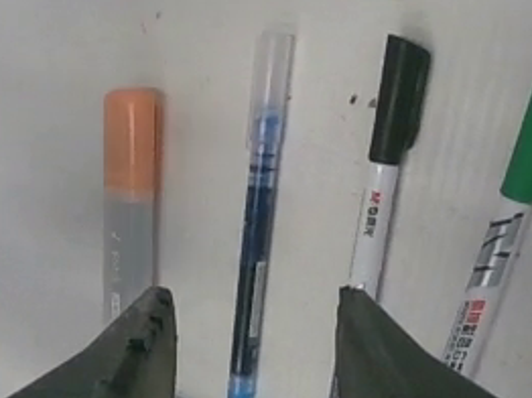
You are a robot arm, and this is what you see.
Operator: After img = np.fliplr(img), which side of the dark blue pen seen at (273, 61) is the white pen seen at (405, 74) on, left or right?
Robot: Left.
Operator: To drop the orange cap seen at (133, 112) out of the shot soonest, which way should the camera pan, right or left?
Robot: Right.
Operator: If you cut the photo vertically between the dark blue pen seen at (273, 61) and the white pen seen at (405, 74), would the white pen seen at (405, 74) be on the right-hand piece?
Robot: Yes.
